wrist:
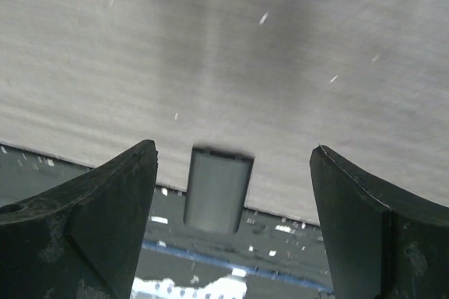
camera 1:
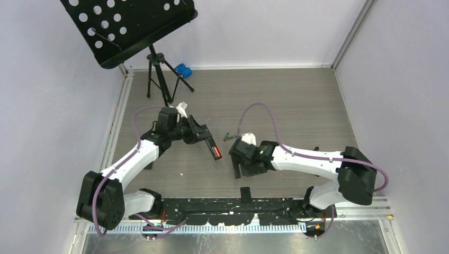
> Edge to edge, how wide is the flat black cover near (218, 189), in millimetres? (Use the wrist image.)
39 mm
